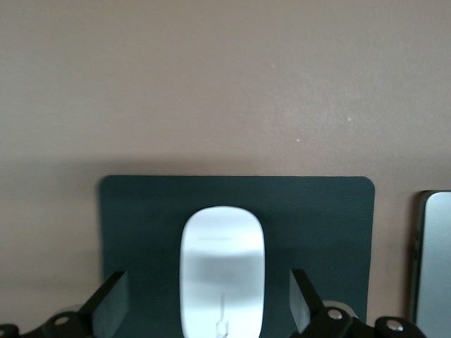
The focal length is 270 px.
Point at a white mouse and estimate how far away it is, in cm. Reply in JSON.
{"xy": [223, 271], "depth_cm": 19.6}
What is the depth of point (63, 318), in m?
0.10
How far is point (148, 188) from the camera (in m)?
0.20
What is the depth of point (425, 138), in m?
0.20
